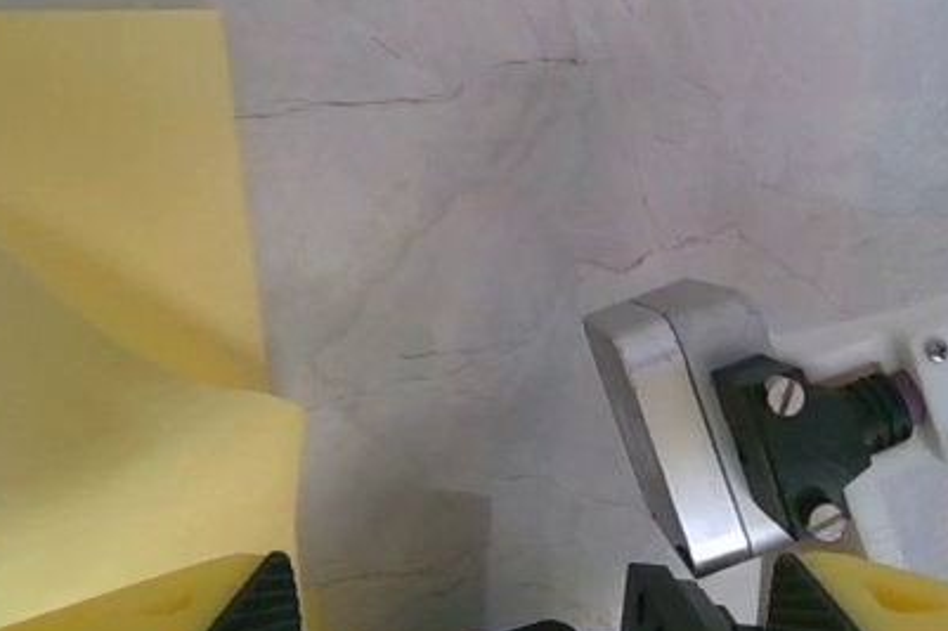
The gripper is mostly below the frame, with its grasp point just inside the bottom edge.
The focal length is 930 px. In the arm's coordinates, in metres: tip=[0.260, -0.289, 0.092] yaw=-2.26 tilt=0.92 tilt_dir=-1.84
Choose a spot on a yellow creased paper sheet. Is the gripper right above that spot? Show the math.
Yellow creased paper sheet: pixel (29, 426)
Spot straight below the gripper: (151, 448)
Error right in the image ≈ -0.016 m
Error up in the image ≈ 0.007 m
Image right, in the arm's axes = (cos(yaw), sin(yaw)) = (cos(-2.26), sin(-2.26)) = (-0.636, -0.772)
Image up, in the arm's axes = (-sin(yaw), cos(yaw)) = (0.772, -0.636)
Move = error right × image right + error up × image up = -0.016 × (-0.636, -0.772) + 0.007 × (0.772, -0.636) = (0.016, 0.008) m
Goal = tip + move = (0.260, -0.289) + (0.016, 0.008) = (0.276, -0.281) m
Length of the move = √(0.016² + 0.008²) = 0.018 m
Lined up (within 0.02 m)? 0.018 < 0.02, so yes
